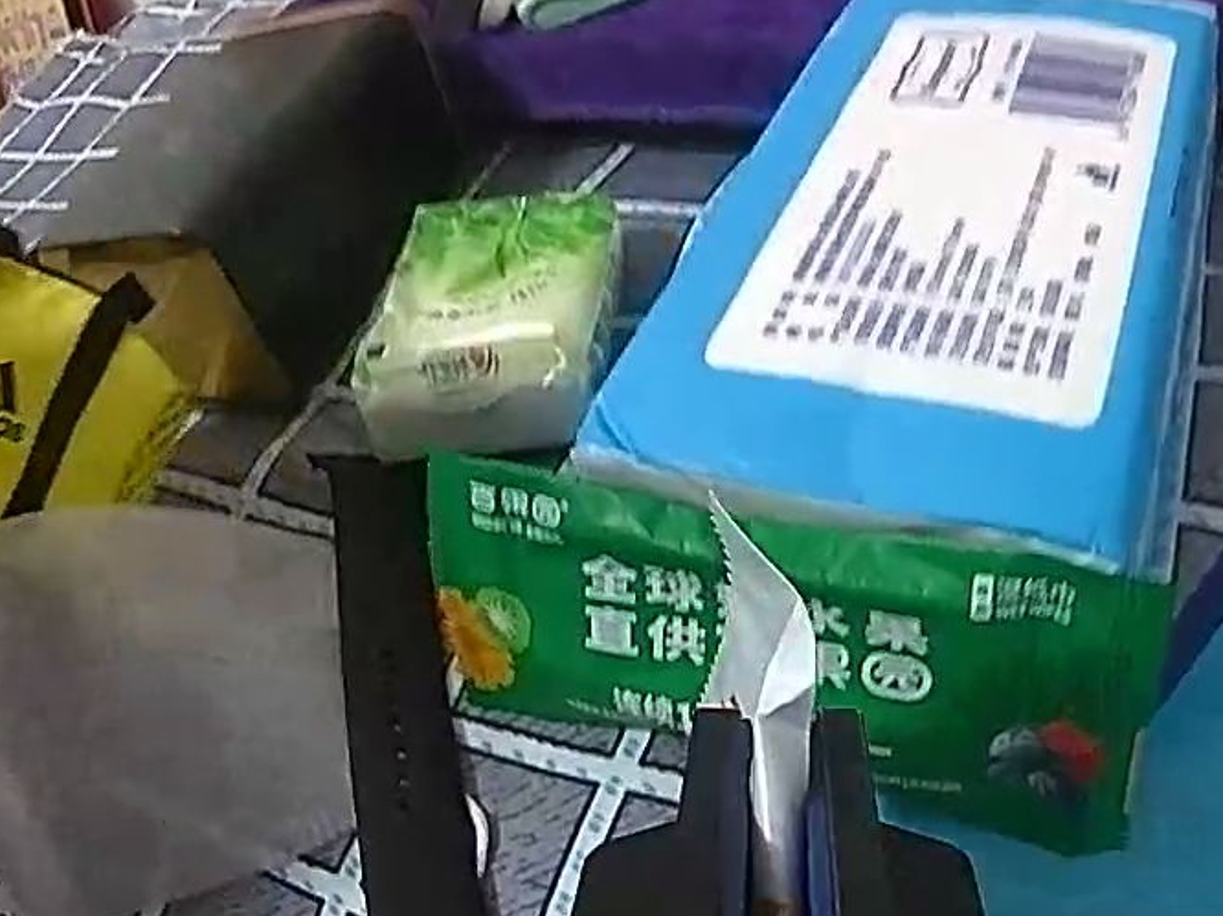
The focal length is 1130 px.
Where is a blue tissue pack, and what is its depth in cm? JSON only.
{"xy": [931, 311], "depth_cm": 17.9}
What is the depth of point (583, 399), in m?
0.243
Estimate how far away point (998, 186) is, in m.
0.198
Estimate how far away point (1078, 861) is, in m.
0.171
